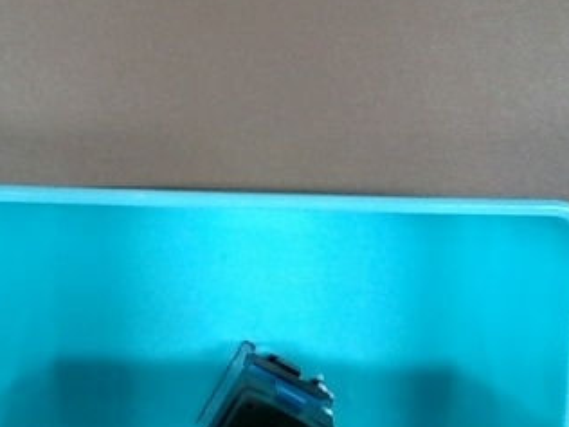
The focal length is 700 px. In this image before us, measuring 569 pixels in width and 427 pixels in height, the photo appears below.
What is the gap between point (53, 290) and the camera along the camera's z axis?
217 mm

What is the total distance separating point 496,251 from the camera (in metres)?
0.202

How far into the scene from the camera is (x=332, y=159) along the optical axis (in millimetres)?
217

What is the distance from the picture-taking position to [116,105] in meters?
0.211

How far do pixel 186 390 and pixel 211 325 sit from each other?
0.023m

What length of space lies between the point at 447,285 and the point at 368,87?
0.067 meters

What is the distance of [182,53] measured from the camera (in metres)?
0.210

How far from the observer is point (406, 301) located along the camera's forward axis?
0.225m

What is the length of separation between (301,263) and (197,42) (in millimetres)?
76

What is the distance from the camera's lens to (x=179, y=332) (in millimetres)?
224

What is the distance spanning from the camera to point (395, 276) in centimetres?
22.4

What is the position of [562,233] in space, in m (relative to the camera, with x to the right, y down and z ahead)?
(0.061, 0.004, 0.156)

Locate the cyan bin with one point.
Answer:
[261,211]

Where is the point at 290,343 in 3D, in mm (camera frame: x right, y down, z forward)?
(2, 42, 227)

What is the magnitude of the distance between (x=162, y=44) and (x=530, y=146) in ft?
0.385
